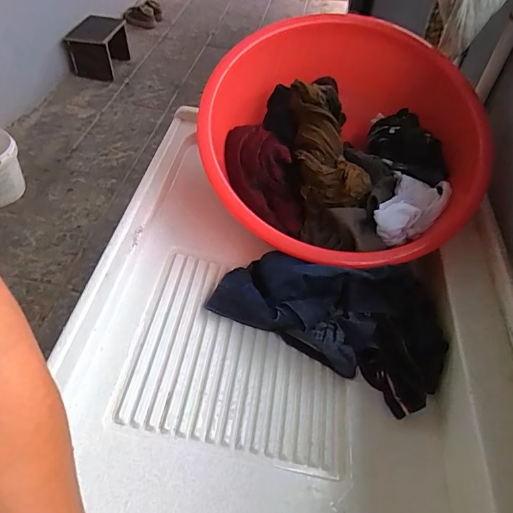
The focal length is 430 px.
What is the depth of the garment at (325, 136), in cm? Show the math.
Endpoints: (314, 82), (339, 207)
True size: about 19.1 cm
Apparent size = sqrt((339 - 314)^2 + (207 - 82)^2) = 127 px
Distance = focal length * true size / apparent size = 430 * 19.1 / 127 = 64.7 cm
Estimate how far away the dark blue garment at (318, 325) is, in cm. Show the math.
Endpoints: (227, 272), (435, 393)
True size: about 31.7 cm
Apparent size = sqrt((435 - 227)^2 + (393 - 272)^2) = 241 px
Distance = focal length * true size / apparent size = 430 * 31.7 / 241 = 56.6 cm
